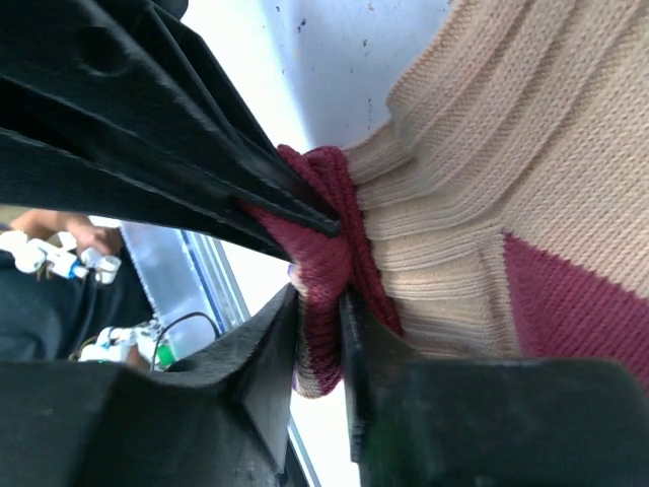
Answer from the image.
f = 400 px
Q1. Please report the distance between the lens and point (x=414, y=207).
A1. The camera is 10.9 centimetres from point (x=414, y=207).

Q2. Depth estimate for point (x=408, y=264), please.
A2. Depth: 11.4 centimetres.

Q3. Which one is closer to the lens, point (x=596, y=116) or point (x=230, y=207), in this image?
A3. Point (x=596, y=116), by the look of it.

Q4. Work out how far point (x=408, y=264) is from point (x=596, y=116).
A4. Roughly 5.9 centimetres in a straight line.

Q5. Point (x=566, y=247) closer than 19 centimetres to the lens?
A5. yes

Q6. Identify whichever of point (x=231, y=428) and point (x=164, y=192) lies farther from the camera.
A6. Point (x=164, y=192) lies farther out.

